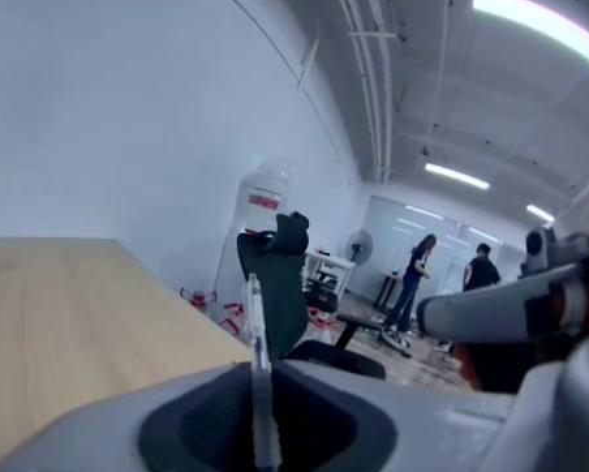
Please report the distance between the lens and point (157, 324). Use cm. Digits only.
26.8
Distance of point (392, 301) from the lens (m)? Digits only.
4.260
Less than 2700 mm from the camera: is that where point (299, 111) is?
yes
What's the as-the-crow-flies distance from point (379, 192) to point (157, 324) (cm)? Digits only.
526.7
